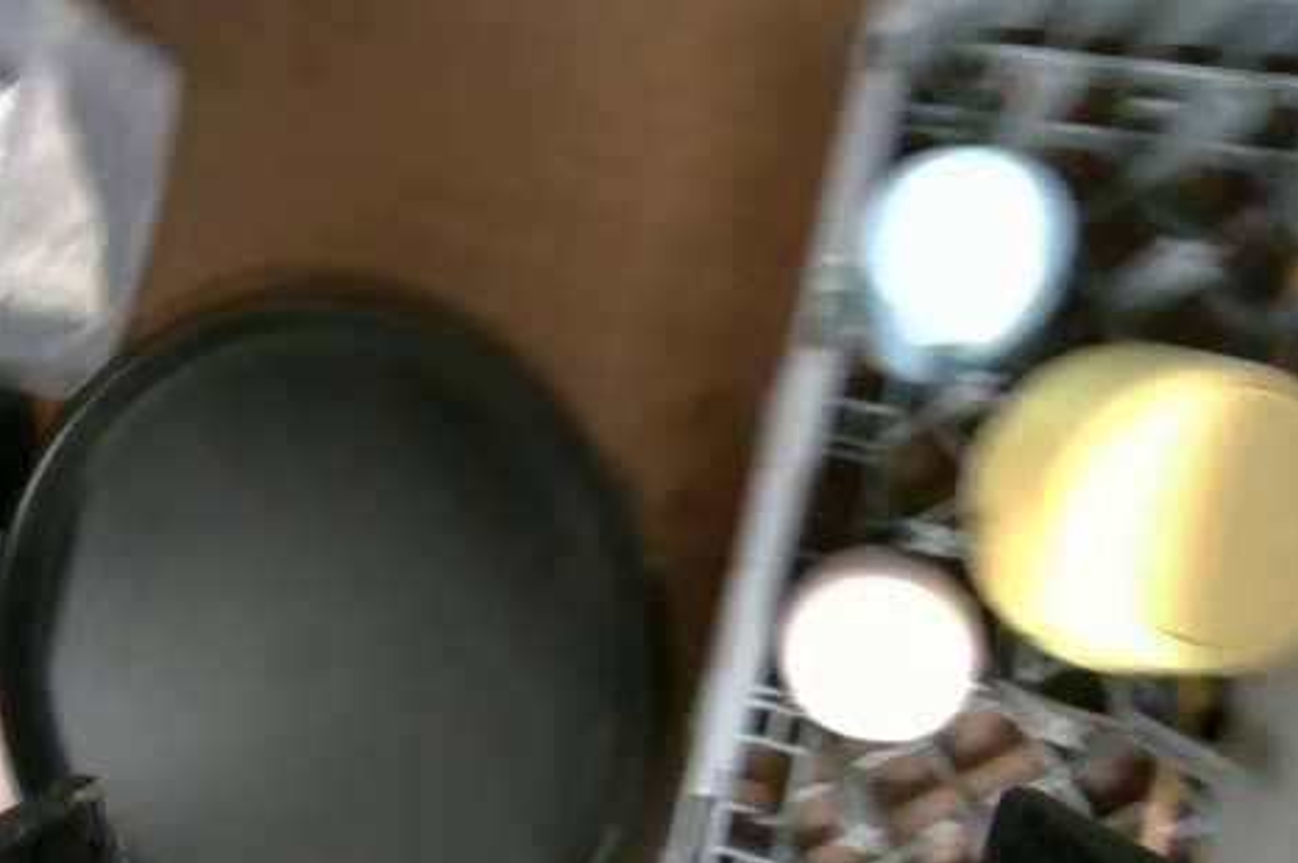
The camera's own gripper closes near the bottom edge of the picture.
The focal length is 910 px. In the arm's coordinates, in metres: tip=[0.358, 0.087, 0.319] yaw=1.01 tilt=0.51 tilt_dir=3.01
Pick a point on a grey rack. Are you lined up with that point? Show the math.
Grey rack: pixel (1232, 121)
Going straight down, the gripper lands at: (711, 599)
Gap right in the image ≈ 0.206 m
Gap up in the image ≈ 0.196 m
Image right, in the arm's axes = (cos(yaw), sin(yaw)) = (cos(1.01), sin(1.01)) = (0.532, 0.847)
Image up, in the arm's axes = (-sin(yaw), cos(yaw)) = (-0.847, 0.532)
Move = gap right × image right + gap up × image up = 0.206 × (0.532, 0.847) + 0.196 × (-0.847, 0.532) = (-0.056, 0.279) m
Target = tip + move = (0.358, 0.087) + (-0.056, 0.279) = (0.302, 0.366) m
Distance to move = √((-0.056)² + 0.279²) = 0.285 m
Lined up (within 0.02 m)? 0.285 ≥ 0.02, so no
